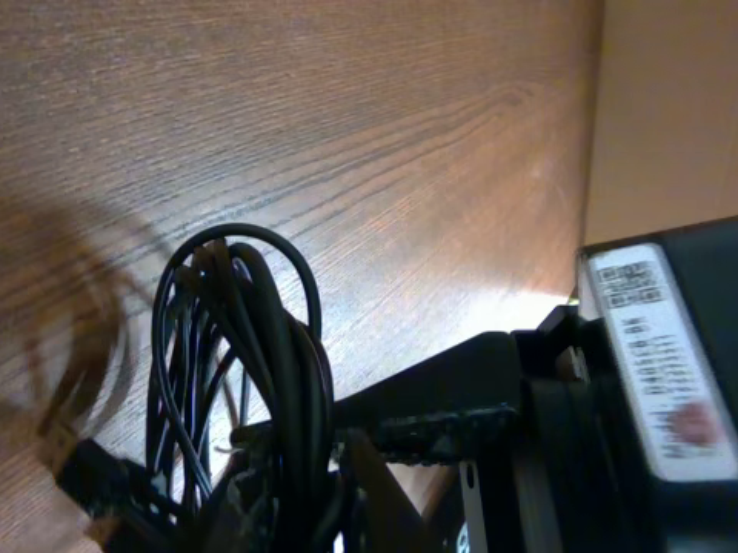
<question>Of the two, the point at 532,131 and the point at 674,295, which is closest to the camera?
A. the point at 674,295
B. the point at 532,131</question>
<answer>A</answer>
<question>From the camera's point of view, is the point at 374,344 or the point at 106,375 farther away?
A. the point at 106,375
B. the point at 374,344</question>
<answer>B</answer>
<question>Quick one: depth of the point at 265,363?
A. 4 inches
B. 3 inches
C. 1 inch</question>
<answer>A</answer>
